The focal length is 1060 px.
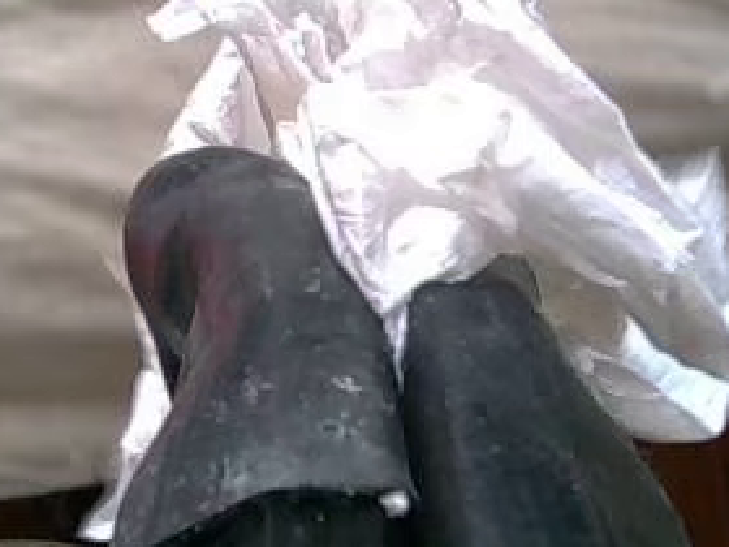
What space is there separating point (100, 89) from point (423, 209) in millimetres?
155

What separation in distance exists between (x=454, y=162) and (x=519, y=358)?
24 mm

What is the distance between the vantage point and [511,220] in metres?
0.09

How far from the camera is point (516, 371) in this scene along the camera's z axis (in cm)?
6.5

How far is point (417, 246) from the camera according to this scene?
77 mm

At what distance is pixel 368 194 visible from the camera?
8.2cm

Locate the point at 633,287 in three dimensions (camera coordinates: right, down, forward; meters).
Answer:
(0.025, 0.001, 0.099)

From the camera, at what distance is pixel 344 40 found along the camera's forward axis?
0.357 feet

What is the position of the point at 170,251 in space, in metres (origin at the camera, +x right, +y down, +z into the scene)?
(-0.016, -0.002, 0.084)

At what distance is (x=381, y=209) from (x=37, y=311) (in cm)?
16.7

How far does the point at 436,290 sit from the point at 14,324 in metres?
0.18

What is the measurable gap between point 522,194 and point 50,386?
0.18m

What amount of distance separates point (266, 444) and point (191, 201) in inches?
1.19

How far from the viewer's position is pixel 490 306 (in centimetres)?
7.1

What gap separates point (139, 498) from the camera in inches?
2.58

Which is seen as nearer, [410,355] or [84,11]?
[410,355]

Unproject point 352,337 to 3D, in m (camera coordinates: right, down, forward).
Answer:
(-0.001, 0.004, 0.066)

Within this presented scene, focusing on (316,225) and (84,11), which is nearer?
(316,225)

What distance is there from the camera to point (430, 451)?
62 millimetres

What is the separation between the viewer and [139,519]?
0.07 m

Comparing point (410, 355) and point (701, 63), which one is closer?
point (410, 355)
